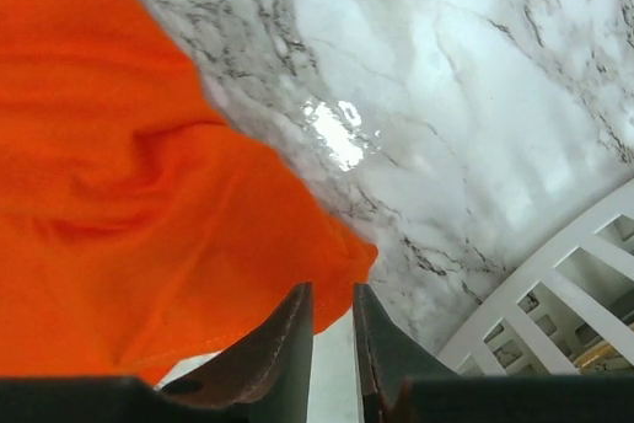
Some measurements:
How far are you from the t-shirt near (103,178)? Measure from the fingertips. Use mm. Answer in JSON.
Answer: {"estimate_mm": 81}
